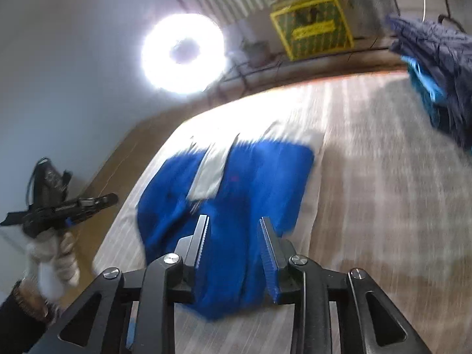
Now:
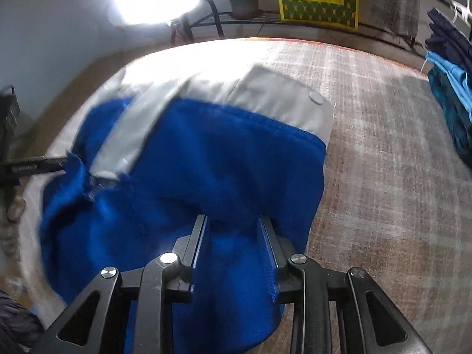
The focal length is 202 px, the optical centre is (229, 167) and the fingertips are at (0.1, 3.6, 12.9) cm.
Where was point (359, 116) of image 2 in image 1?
[348, 133]
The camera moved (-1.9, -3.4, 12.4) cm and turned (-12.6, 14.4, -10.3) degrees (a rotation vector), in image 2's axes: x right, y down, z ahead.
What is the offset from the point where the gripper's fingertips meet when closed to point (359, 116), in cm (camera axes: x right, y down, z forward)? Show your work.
Match in image 1: (348, 133)
Lens distortion: large, but it has little effect on this depth
Without the rotation = (348, 133) rotated by (12.6, -14.4, 10.3) degrees = (299, 108)
Disparity in x = 299 - 359 = -60 px
Pixels from centre = 299 - 229 = 70 px
Depth = (focal length * move right - pixels from centre * move ahead) / disparity = (202 * (-1.9) - 70 * 12.4) / (-60) = (-383.8 - 868) / (-60) = -1251.8 / (-60) = 20.9 cm
Right of the camera: about 16.3 cm
Down from the camera: about -6.4 cm
Offset = (right, down, depth) - fingertips = (16.3, -6.4, 20.9) - (0.1, 3.6, 12.9) = (16.2, -10.0, 8.0) cm
Between the fingers? no
